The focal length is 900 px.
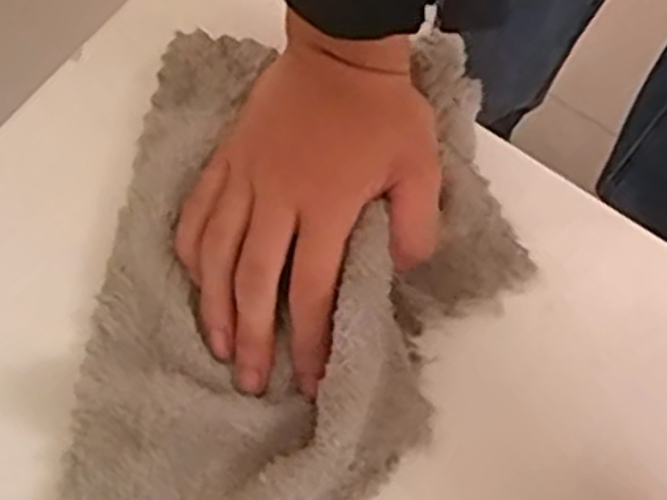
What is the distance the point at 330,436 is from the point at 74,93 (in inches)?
8.47

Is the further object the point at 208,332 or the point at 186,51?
the point at 186,51

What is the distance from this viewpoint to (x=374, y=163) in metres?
0.41

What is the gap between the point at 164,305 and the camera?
39.4 cm

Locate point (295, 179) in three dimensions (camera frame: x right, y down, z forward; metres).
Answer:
(-0.017, -0.031, 0.397)

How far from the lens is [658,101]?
773mm

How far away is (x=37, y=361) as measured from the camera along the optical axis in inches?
16.12

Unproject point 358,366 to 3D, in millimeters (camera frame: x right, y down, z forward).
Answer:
(10, 47, 365)

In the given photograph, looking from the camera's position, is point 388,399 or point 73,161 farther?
point 73,161

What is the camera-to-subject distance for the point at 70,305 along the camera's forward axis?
0.42 meters

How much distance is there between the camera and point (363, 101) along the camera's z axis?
413 millimetres

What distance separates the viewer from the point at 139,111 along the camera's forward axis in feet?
1.48

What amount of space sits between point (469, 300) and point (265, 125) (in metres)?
0.12

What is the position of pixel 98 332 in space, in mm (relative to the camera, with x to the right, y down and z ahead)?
(-103, 36, 389)

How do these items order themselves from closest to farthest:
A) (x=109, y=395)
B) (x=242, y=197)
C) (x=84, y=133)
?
(x=109, y=395) < (x=242, y=197) < (x=84, y=133)

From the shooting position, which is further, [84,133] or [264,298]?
[84,133]

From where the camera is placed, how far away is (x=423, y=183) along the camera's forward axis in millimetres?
409

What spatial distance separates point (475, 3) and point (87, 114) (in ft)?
0.63

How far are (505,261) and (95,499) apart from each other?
213 millimetres

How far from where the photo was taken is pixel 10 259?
41.6cm

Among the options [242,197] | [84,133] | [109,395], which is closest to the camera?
[109,395]
